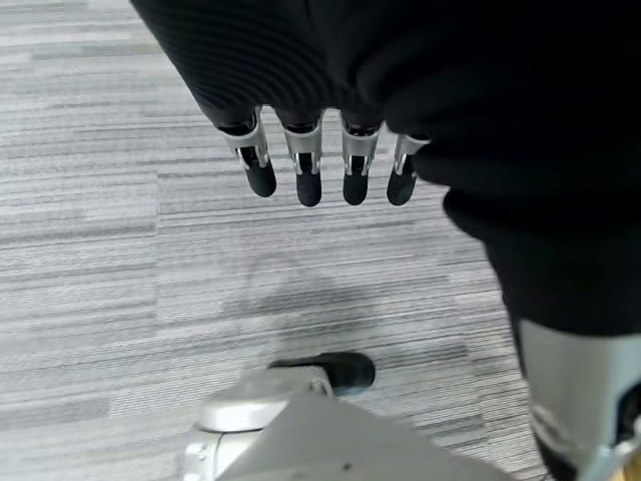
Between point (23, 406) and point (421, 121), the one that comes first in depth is point (421, 121).
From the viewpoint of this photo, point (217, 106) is 9.7 cm away.
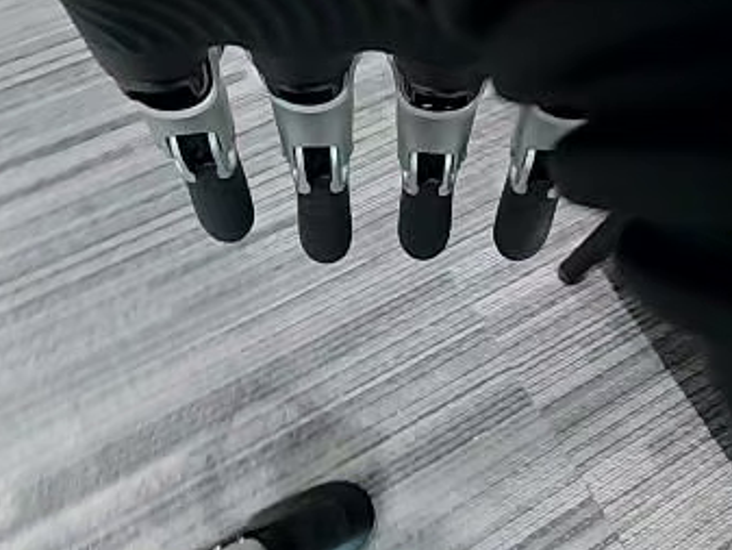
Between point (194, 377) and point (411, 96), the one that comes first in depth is point (411, 96).
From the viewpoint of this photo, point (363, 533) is 51.9 cm away.
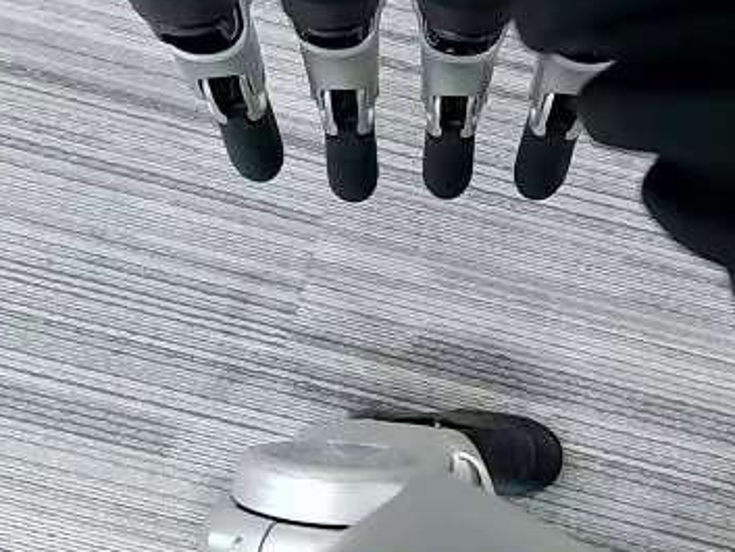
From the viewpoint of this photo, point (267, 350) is 53.8 cm away.
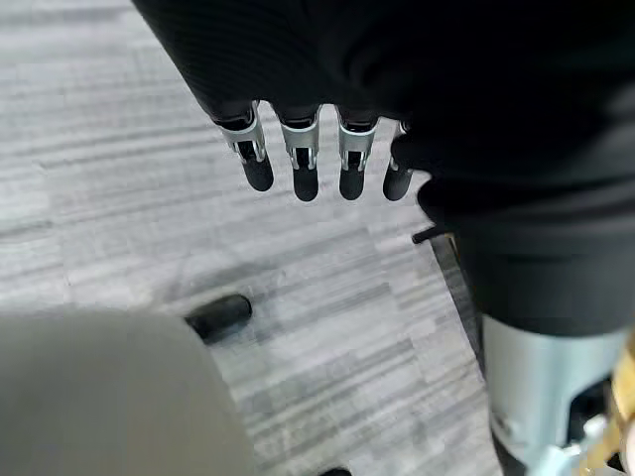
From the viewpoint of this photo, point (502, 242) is 6.0 cm away.
